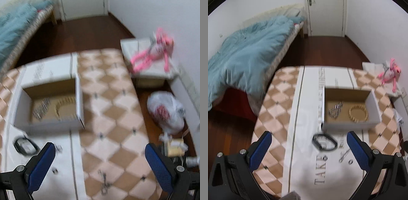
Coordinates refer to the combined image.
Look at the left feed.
The distance from the open cardboard box located at (51, 126) to the pink plush toy located at (154, 52) is 0.816 metres.
Straight-line distance, the spot at (80, 73) to the white plastic bag located at (167, 112): 0.509 metres.
The extra depth of the white plastic bag located at (167, 112) over the spot at (26, 134) is 0.299 metres.
Measured from the camera, the farther of the pink plush toy located at (154, 52) and the open cardboard box located at (51, 126) is the pink plush toy.
